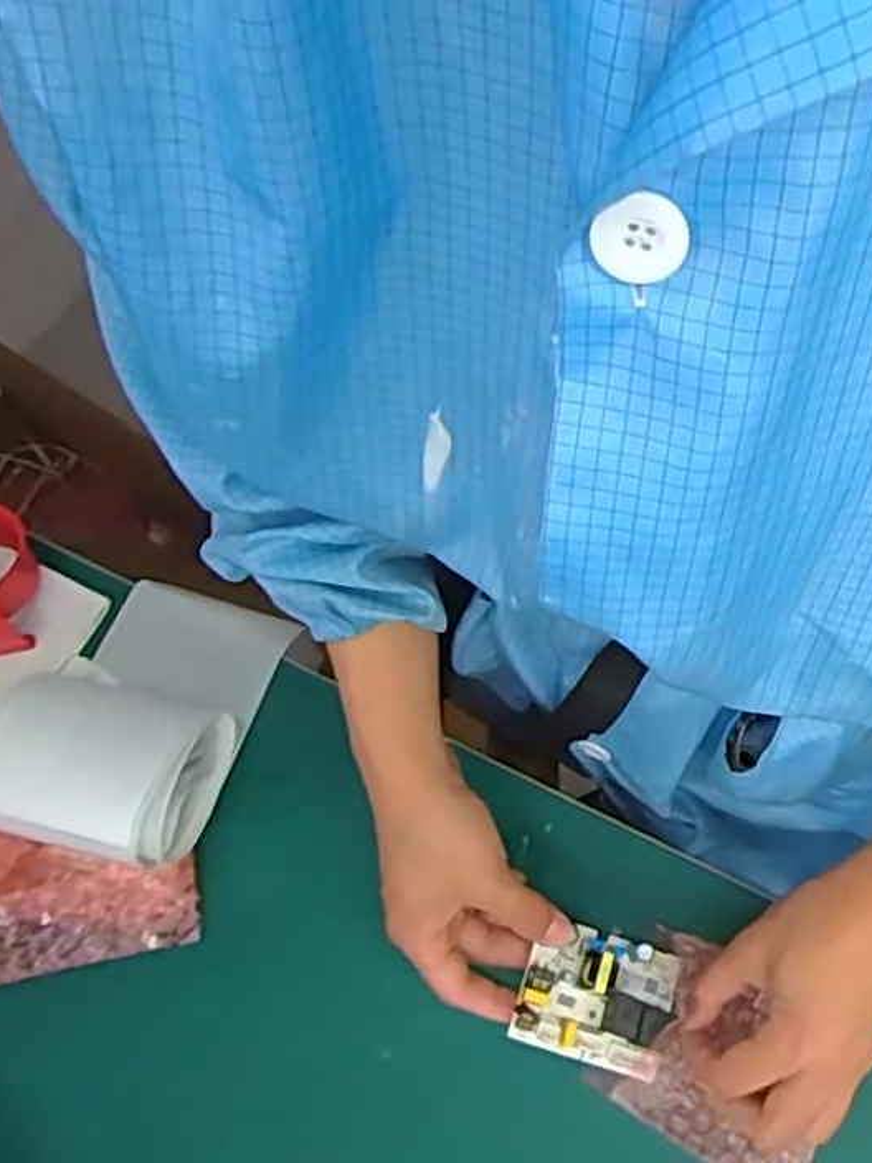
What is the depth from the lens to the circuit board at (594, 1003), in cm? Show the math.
Edges: (522, 975), (672, 1022)
Real size across the line of sight ≈ 8.2 cm
Apparent size = sqrt((672 - 522)^2 + (1022 - 975)^2) = 157 px
Focal length ≈ 1000 px
Depth = focal length * real size / apparent size = 1000 * 8.2 / 157 = 52.2 cm
